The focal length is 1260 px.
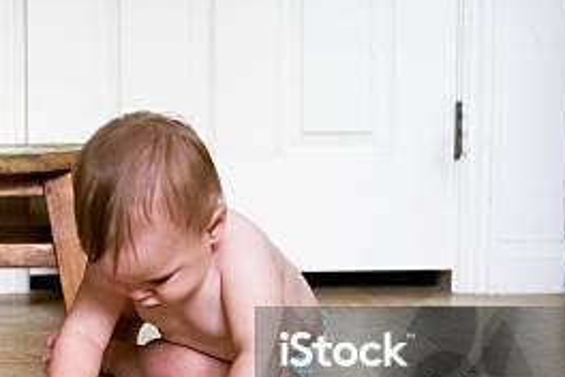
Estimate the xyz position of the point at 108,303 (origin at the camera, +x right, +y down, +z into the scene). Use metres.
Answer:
(-0.20, 0.13, 1.44)

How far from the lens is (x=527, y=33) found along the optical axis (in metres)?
2.41

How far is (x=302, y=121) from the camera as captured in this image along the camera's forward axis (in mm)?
2360

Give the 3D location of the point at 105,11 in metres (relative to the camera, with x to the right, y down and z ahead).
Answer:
(-0.32, -0.32, 2.28)

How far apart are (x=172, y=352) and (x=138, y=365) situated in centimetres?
7

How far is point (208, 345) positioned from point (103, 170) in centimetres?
33

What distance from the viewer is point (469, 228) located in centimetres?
242

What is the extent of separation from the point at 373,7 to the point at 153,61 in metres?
0.42

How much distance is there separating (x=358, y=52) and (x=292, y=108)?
0.16m

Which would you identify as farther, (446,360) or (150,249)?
(446,360)

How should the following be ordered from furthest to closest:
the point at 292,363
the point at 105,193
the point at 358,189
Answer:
the point at 358,189
the point at 292,363
the point at 105,193

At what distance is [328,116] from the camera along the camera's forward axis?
7.75ft

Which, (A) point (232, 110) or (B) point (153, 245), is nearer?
(B) point (153, 245)

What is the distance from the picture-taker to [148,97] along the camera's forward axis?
231cm

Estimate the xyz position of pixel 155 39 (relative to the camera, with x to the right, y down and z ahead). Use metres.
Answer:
(-0.23, -0.27, 2.31)

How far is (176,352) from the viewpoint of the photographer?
151 cm

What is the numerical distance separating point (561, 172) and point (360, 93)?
1.34 ft

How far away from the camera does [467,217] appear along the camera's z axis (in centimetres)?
242

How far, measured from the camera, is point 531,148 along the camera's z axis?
7.96 ft

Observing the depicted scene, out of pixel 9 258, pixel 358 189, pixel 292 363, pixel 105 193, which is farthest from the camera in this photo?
pixel 358 189

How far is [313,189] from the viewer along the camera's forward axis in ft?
7.77

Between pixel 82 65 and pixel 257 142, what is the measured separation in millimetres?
351

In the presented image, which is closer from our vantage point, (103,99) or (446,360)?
(446,360)
